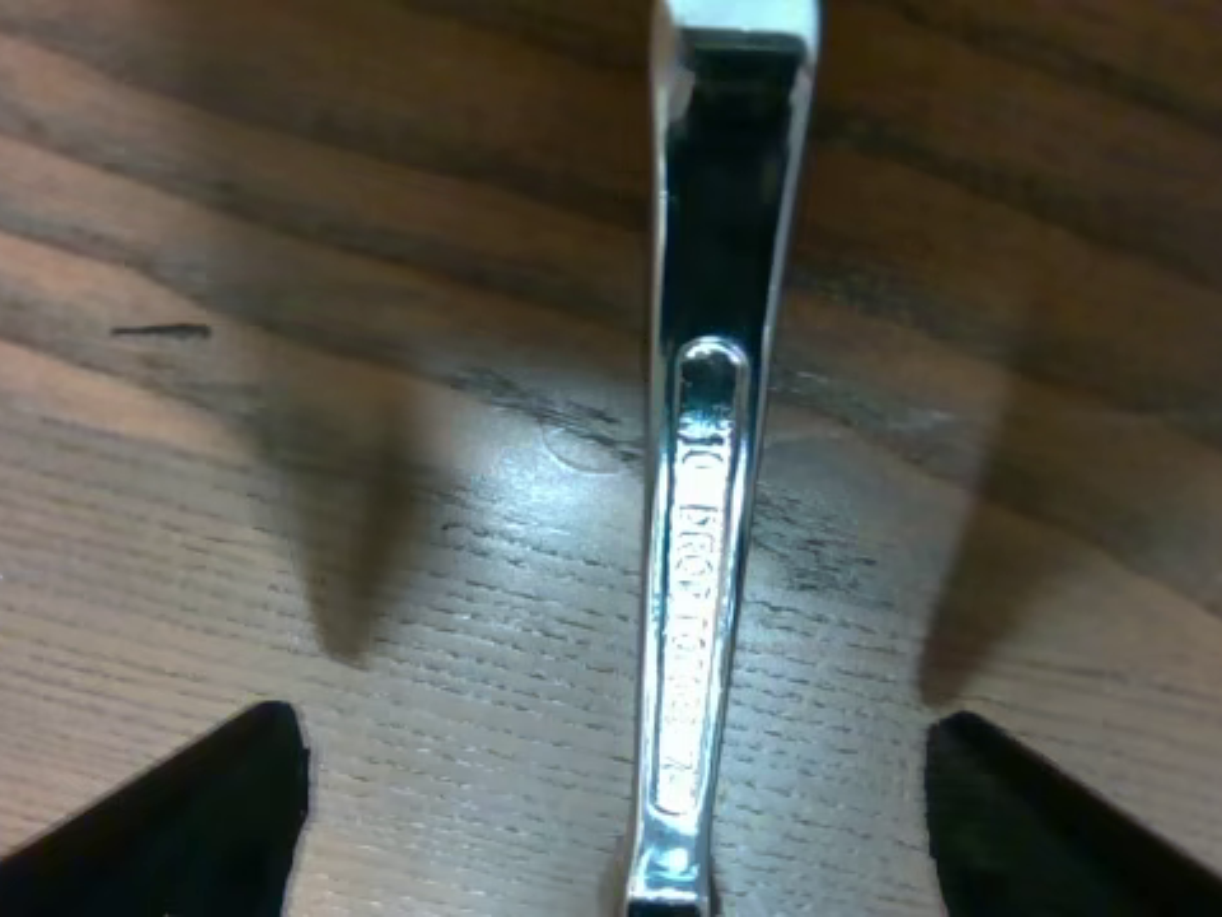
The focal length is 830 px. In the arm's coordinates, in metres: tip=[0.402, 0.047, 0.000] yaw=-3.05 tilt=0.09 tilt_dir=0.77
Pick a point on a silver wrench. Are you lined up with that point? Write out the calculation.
Silver wrench: at (734, 47)
Spot straight below the gripper: (617, 686)
Offset right in the picture: about 0.009 m
Offset up in the picture: about 0.074 m
Picture right, in the arm's axes = (cos(yaw), sin(yaw)) = (cos(-3.05), sin(-3.05)) = (-0.996, -0.091)
Picture up, in the arm's axes = (-sin(yaw), cos(yaw)) = (0.091, -0.996)
Move = offset right * picture right + offset up * picture up = 0.009 * (-0.996, -0.091) + 0.074 * (0.091, -0.996) = (-0.002, -0.075) m
New position = tip + move = (0.402, 0.047) + (-0.002, -0.075) = (0.400, -0.028) m
Length of the move = sqrt((-0.002)^2 + (-0.075)^2) = 0.075 m
Lined up (within 0.02 m)? 0.075 >= 0.02, so no
